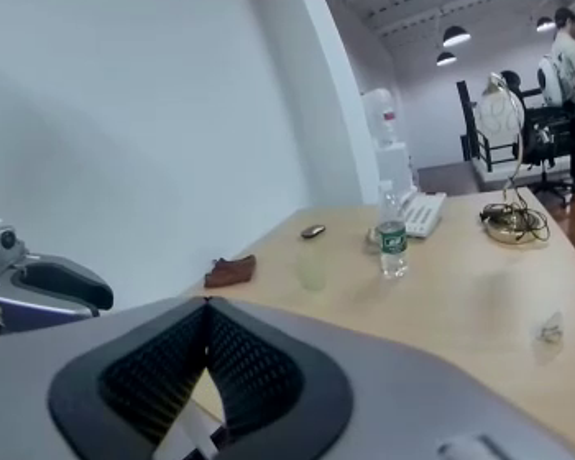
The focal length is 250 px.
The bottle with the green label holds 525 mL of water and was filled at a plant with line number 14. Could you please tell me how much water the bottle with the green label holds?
525 mL
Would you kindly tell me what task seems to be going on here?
A robot gripper seems to be positioned over a table of assorted items, perhaps getting ready to pick one up.
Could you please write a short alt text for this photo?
A wrist-camera view of a dark-tipped gripper facing a light wooden table with scattered objects, in a white-walled room.
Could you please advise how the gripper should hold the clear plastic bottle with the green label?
Gently around the middle, keeping it upright.
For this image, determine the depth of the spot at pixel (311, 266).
76.7 centimetres.
